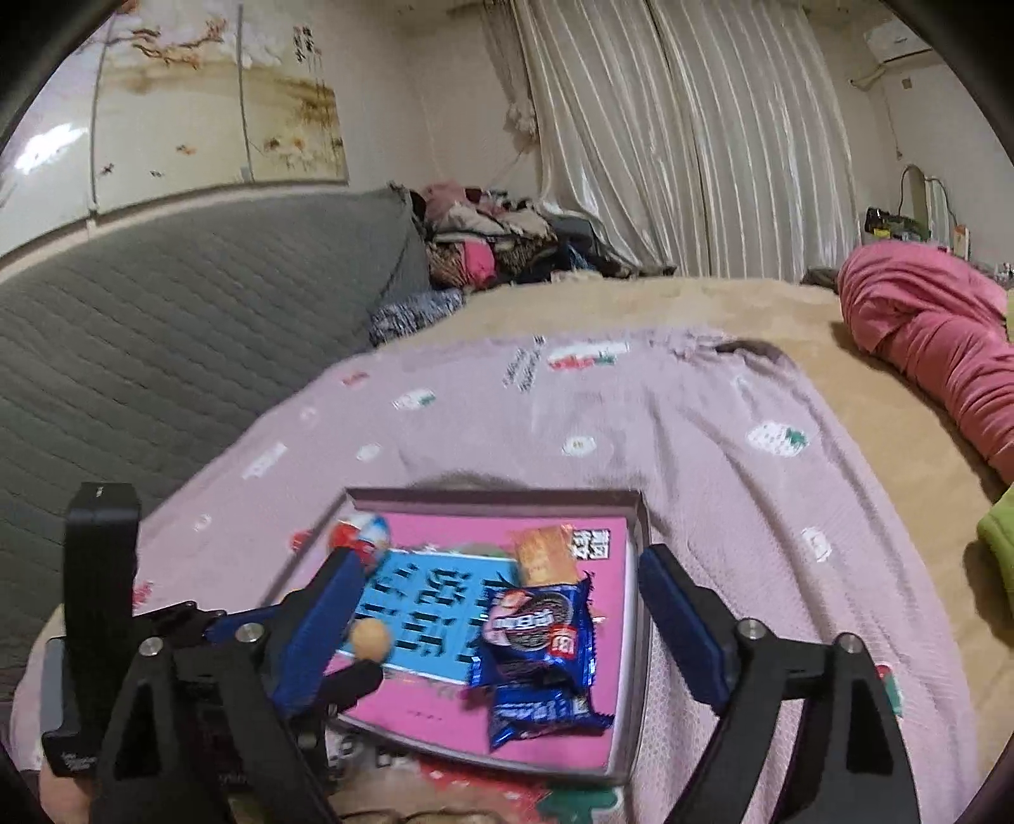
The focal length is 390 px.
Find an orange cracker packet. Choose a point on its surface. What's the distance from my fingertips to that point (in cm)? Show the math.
Where the fingertips would meet: at (506, 550), depth ≈ 12.9 cm
Orange cracker packet: at (544, 556), depth ≈ 27.5 cm
Ahead = object depth - fingertip depth = 27.5 - 12.9 = 14.6 cm
Right of the fingertips ≈ 2.9 cm
Down from the fingertips ≈ 4.7 cm
Distance = √(ahead² + right² + down²) = √(14.6² + 2.9² + 4.7²) = 15.6 cm
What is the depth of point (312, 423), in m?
0.62
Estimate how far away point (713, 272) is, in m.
2.03
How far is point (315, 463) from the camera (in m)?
0.50
